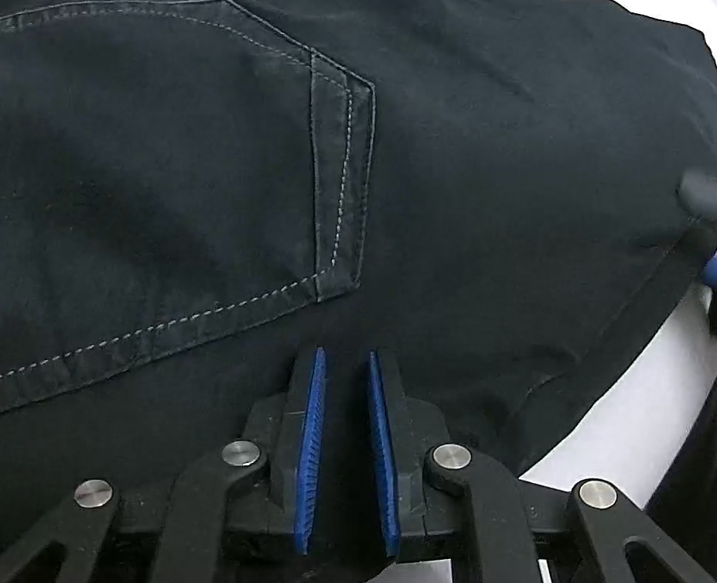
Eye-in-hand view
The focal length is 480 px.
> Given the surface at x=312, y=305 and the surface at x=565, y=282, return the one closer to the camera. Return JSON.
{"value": "surface at x=312, y=305"}
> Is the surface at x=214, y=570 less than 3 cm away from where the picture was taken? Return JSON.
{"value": false}
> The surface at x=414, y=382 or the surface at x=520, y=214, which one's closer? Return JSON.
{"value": "surface at x=414, y=382"}
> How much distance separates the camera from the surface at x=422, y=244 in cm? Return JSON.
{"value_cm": 15.5}
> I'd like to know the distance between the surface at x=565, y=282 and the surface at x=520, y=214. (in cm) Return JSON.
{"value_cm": 3.2}
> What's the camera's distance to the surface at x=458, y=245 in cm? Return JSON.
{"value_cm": 16.0}
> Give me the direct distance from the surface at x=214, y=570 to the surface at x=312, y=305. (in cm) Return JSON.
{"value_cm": 8.7}
